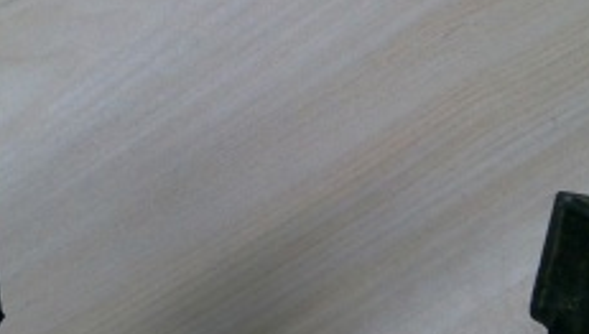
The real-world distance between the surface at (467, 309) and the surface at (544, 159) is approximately 5.0 cm.
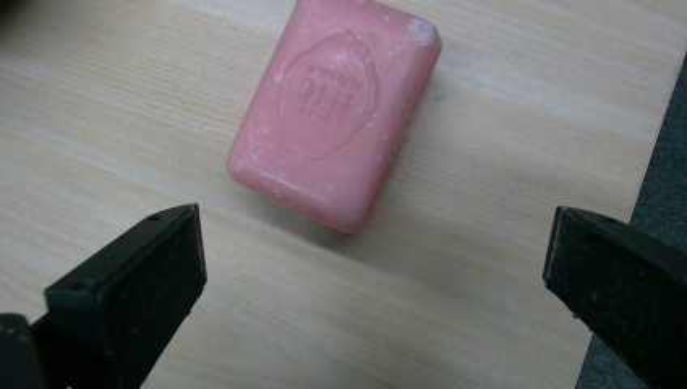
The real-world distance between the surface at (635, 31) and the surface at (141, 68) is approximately 20.3 cm.
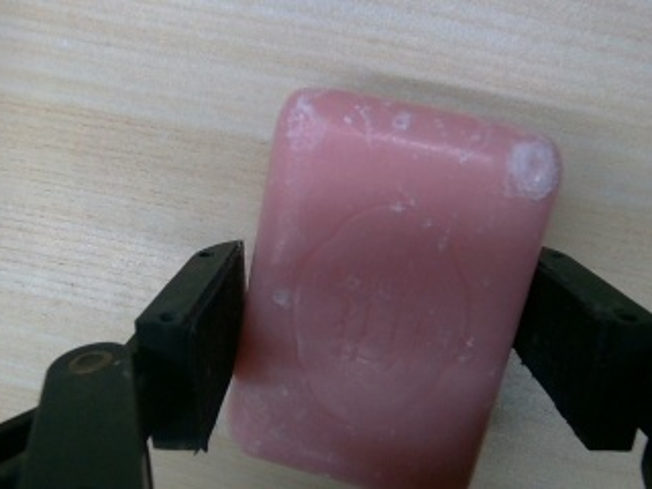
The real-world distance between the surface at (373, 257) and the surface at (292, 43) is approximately 6.0 cm.
